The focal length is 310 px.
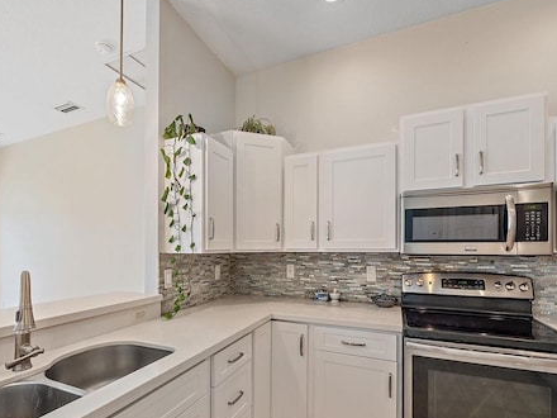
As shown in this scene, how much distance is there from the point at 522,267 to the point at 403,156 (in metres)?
1.06

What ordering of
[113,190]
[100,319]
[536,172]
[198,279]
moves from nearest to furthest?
[100,319], [536,172], [198,279], [113,190]

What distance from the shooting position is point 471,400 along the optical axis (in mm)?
1633

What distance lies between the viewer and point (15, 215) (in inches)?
175

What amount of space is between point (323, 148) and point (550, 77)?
153cm

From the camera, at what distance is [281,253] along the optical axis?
9.14ft

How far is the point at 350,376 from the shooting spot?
1899mm

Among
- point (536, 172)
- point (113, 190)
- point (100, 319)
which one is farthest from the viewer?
point (113, 190)

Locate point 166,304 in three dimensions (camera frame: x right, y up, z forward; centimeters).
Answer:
(-77, -66, 201)

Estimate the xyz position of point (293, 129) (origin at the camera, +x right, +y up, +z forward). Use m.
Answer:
(0.11, 0.71, 2.91)

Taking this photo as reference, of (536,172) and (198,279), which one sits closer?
(536,172)

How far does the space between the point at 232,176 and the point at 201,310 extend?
1002mm

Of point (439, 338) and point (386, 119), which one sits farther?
point (386, 119)

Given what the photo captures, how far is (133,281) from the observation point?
3532 millimetres

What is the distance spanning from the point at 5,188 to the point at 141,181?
291cm

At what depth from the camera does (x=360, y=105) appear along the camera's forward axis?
272cm

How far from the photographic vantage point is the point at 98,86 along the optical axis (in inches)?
126

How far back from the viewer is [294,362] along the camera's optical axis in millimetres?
2017

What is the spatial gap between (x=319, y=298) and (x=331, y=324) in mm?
562

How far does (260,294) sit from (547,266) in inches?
81.0

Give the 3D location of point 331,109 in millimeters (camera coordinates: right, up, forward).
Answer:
(437, 851, 2814)

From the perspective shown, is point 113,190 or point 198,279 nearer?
point 198,279

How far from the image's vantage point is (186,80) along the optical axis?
2.39m
